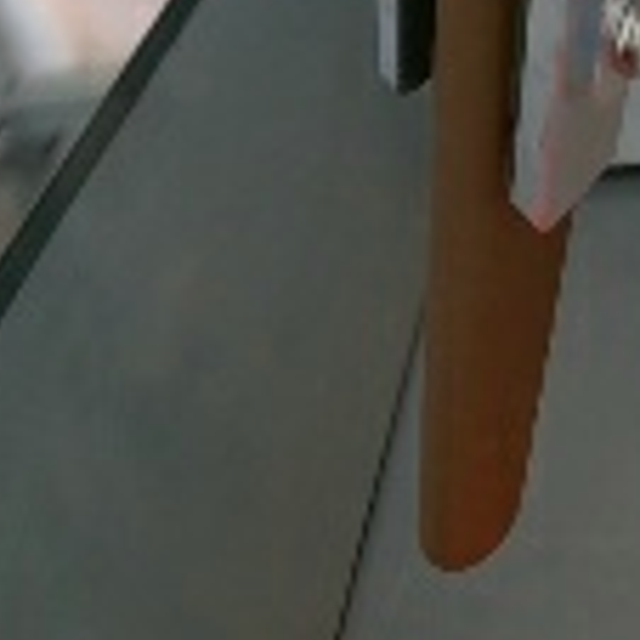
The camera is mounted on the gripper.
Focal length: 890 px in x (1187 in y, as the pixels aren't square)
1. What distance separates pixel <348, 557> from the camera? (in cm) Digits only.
50.3
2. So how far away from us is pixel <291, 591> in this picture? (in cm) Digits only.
47.4
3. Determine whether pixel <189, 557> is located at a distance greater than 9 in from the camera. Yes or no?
yes
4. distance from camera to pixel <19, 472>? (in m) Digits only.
0.423
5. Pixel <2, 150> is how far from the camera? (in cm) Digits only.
104.7
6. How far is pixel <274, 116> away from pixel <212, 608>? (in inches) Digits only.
10.2
